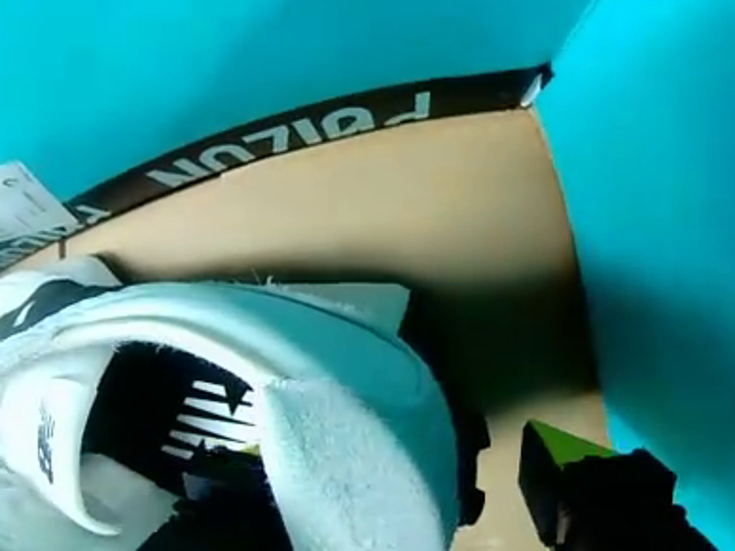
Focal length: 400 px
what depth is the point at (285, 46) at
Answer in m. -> 0.09 m.
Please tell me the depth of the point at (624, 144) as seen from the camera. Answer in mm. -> 89 mm.
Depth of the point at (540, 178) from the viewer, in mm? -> 147 mm.
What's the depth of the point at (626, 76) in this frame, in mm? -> 77 mm.
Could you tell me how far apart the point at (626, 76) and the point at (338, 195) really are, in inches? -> 4 in.
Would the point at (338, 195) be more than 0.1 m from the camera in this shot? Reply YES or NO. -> YES.
